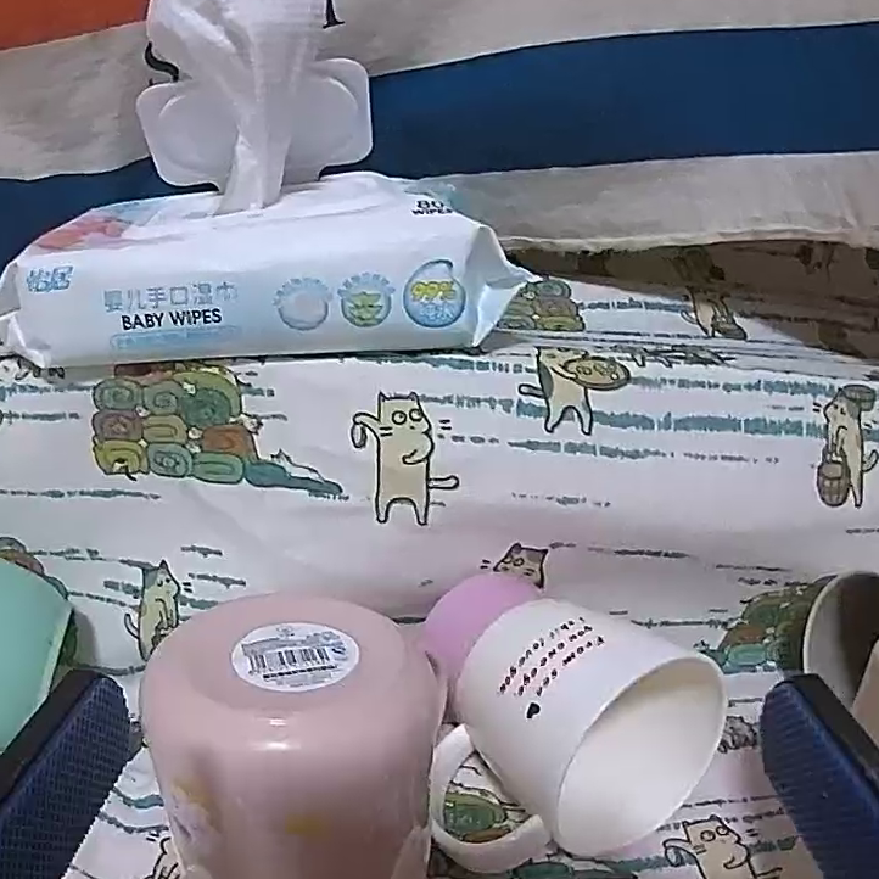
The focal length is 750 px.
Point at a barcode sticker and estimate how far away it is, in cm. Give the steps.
Location: (276, 654)
Opposite edges: (231, 657), (359, 657)
Apparent size = 359 - 231 = 128 px
True size ~ 3.5 cm
Distance from the camera = focal length * true size / apparent size = 750 * 3.5 / 128 = 20.5 cm
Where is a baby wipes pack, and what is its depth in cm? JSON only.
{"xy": [284, 258], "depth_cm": 26.8}
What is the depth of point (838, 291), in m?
0.440
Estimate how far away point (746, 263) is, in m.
0.441
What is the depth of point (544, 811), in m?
0.214
